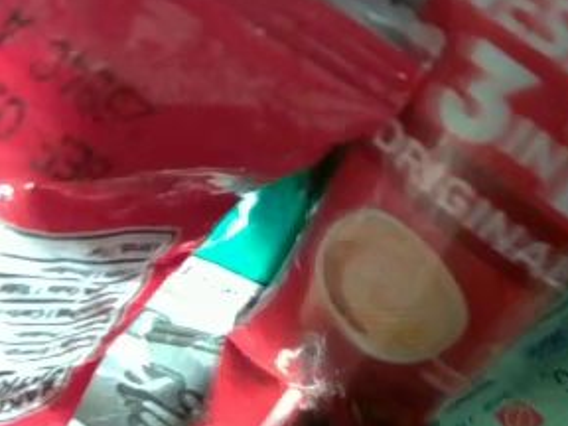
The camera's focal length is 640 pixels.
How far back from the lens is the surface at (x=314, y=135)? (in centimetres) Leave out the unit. 6.2
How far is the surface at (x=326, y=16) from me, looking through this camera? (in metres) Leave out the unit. 0.062
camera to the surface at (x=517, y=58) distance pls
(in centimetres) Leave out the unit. 5.7
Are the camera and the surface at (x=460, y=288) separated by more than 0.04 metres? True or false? True
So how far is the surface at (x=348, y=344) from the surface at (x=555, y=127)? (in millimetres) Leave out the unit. 32
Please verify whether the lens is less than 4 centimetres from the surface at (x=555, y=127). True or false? False
